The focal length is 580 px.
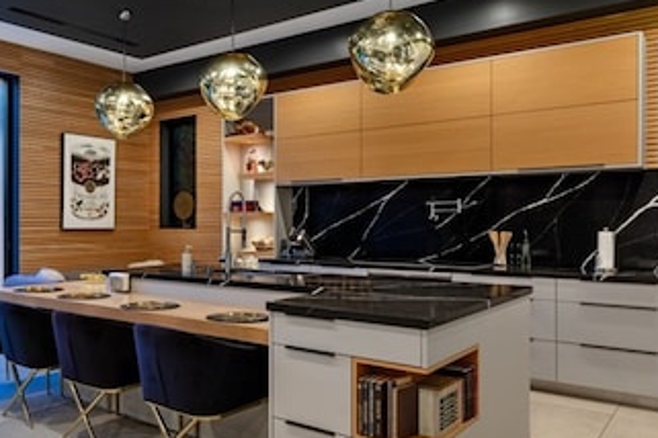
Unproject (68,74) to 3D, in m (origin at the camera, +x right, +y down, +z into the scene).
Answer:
(-2.89, -1.60, 5.99)

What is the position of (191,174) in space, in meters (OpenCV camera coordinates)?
(-1.70, -0.54, 6.87)

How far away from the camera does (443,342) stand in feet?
7.83

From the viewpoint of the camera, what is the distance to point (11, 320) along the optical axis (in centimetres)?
319

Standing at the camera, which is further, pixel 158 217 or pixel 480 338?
pixel 158 217

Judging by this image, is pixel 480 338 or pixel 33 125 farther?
pixel 33 125

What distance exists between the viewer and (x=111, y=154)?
6.52m

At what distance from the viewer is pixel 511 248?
5.15 metres

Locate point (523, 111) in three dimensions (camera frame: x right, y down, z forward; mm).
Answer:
(1436, -832, 4796)

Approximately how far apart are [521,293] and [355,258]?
269cm

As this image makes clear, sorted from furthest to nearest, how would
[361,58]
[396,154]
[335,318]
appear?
[396,154] → [361,58] → [335,318]

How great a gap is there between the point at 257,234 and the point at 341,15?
2516mm

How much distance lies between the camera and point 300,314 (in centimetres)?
247

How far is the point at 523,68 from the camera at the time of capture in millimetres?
4800

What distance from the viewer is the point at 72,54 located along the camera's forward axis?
19.4 ft

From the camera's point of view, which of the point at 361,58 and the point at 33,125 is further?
the point at 33,125

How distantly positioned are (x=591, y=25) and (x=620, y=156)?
1.03 metres

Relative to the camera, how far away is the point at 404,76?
3.07m

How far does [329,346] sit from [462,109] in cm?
316

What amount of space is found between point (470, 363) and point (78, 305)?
2.12 metres

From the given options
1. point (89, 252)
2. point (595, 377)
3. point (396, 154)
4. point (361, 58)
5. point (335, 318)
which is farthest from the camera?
point (89, 252)

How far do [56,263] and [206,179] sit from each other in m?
1.92

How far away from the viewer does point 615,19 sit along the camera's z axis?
15.3ft
